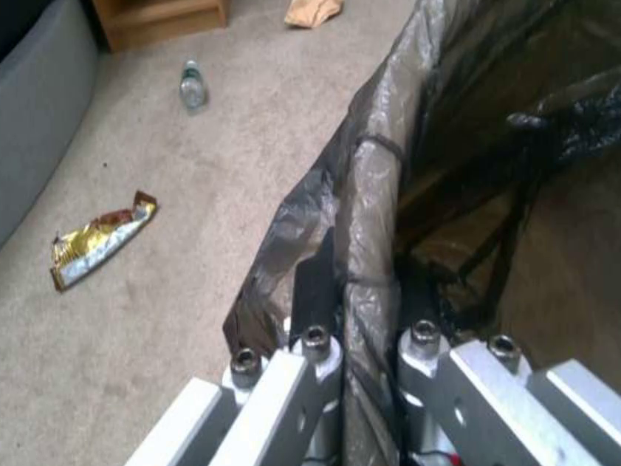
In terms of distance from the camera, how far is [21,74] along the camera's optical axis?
802 mm

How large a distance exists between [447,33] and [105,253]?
2.210ft

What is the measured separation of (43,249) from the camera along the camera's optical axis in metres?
0.702

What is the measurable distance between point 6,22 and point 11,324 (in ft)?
1.763

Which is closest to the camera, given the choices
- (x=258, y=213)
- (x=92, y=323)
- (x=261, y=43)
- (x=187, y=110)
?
(x=92, y=323)

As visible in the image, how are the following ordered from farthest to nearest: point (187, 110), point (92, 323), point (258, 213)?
point (187, 110) > point (258, 213) > point (92, 323)

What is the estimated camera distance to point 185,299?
58.5 cm

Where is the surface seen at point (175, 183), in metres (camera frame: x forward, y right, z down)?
(0.774, -0.282, -0.078)

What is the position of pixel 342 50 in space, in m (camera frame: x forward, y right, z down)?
(1.051, 0.095, -0.394)

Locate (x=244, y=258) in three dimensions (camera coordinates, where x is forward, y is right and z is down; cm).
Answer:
(62.2, -11.0, 3.2)

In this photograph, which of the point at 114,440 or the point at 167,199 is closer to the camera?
the point at 114,440

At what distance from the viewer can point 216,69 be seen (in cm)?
107.5

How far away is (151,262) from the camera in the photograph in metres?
0.643

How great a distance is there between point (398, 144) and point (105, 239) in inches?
26.31

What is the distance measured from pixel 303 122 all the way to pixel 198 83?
31.1cm

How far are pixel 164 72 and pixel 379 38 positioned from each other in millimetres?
647

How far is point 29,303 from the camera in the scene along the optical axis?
62.2 cm

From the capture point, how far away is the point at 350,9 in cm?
123.2

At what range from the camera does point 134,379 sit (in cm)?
51.2

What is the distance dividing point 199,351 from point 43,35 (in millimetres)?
782

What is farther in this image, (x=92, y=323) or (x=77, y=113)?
(x=77, y=113)

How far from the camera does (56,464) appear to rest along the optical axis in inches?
17.87
